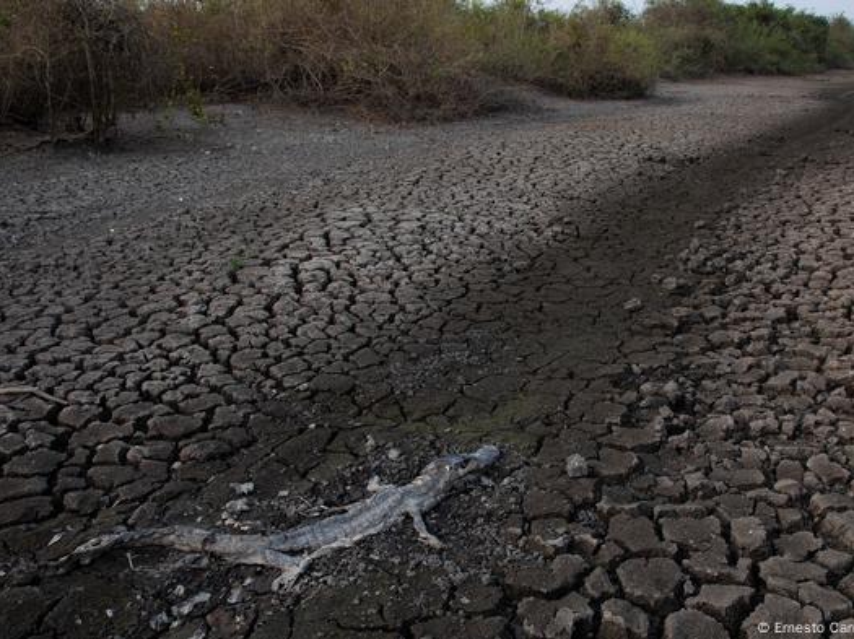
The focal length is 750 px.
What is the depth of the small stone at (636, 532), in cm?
206.4
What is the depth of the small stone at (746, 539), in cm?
204.8
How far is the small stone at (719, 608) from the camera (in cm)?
181.9
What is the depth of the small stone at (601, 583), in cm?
189.1
